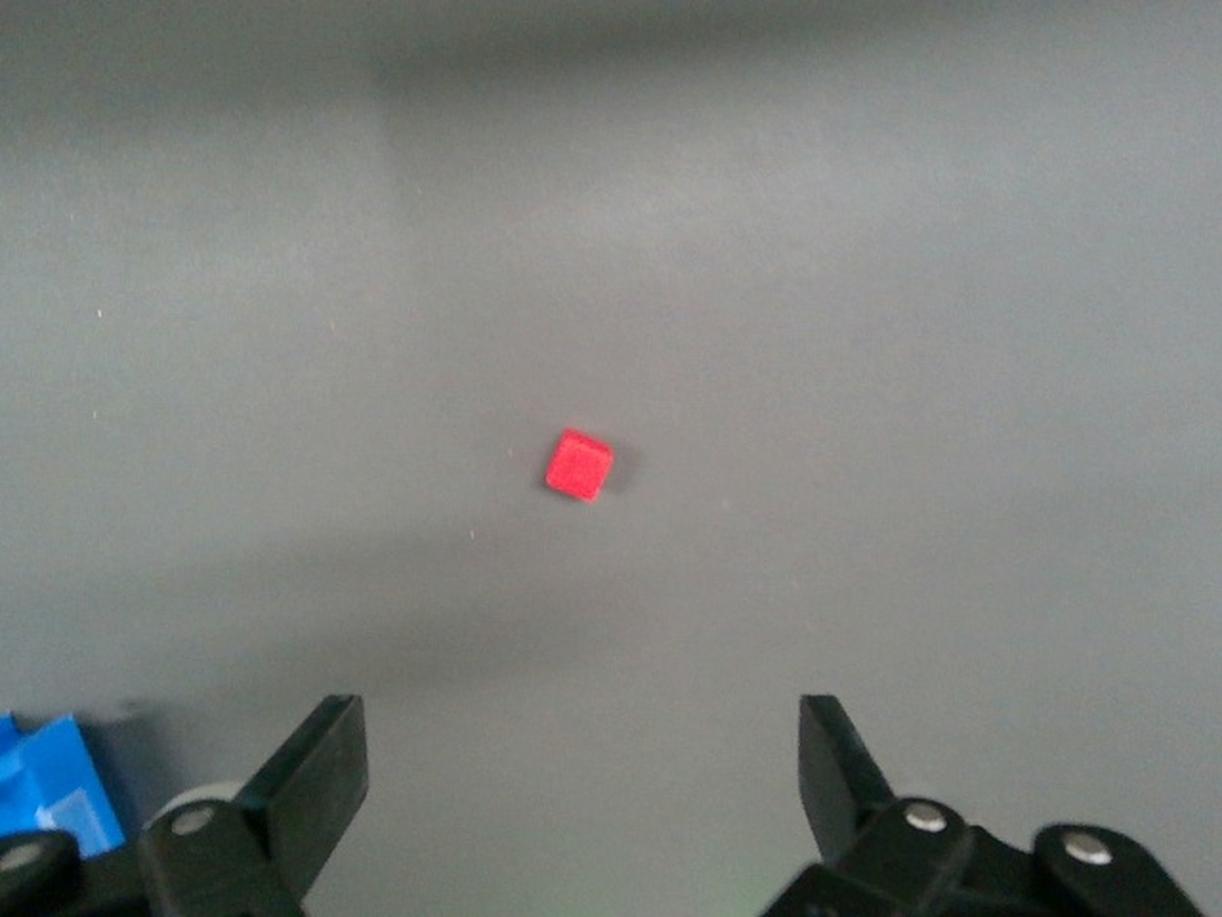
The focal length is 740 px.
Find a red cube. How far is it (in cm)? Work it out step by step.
Position in the image: (581, 467)
Endpoints: (566, 496), (592, 438)
Size in pixels = √((592 - 566)² + (496 - 438)²) = 64 px
Physical size ≈ 4.4 cm
Depth = focal length · physical size / size in pixels = 740 · 4.4 / 64 = 50.9 cm
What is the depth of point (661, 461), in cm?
54.7
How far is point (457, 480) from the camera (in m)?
0.54
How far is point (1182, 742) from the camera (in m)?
0.64
